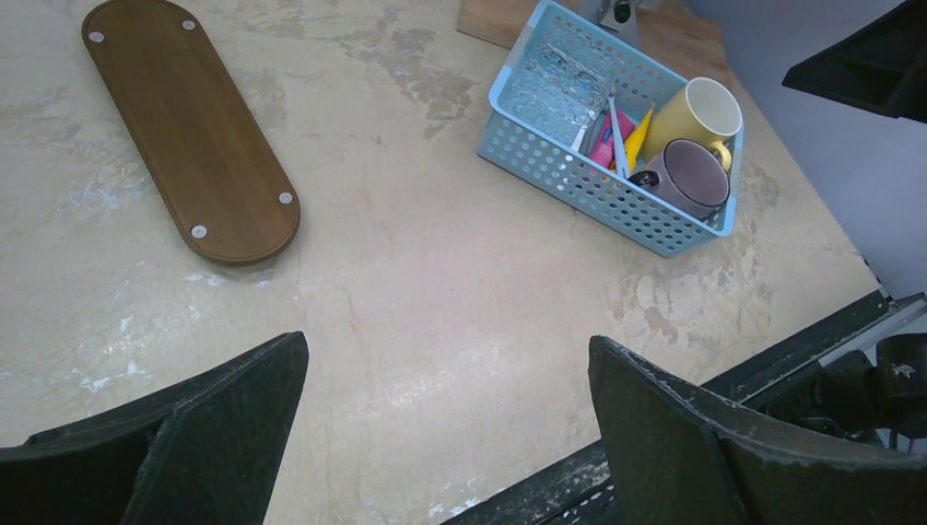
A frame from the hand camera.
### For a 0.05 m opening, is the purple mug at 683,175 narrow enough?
no

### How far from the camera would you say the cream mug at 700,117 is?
approximately 0.570 m

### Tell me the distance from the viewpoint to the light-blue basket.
approximately 0.596 m

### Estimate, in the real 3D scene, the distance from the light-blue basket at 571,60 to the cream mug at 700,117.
approximately 0.173 m

